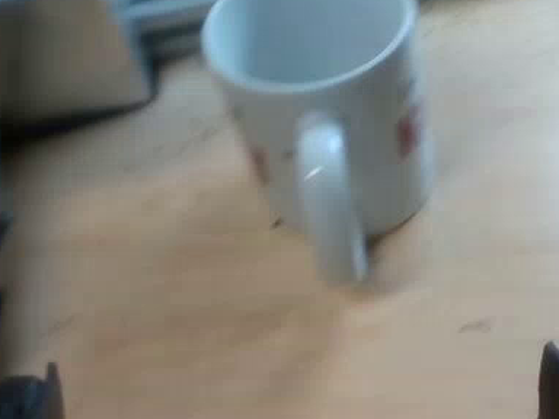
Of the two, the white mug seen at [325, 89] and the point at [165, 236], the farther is the point at [165, 236].
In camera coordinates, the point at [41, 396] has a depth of 4 inches.
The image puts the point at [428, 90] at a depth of 17 inches.
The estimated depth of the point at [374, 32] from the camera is 14 inches.
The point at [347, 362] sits 13 inches from the camera.
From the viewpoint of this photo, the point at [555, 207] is 15 inches away.
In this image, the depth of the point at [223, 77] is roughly 13 inches.
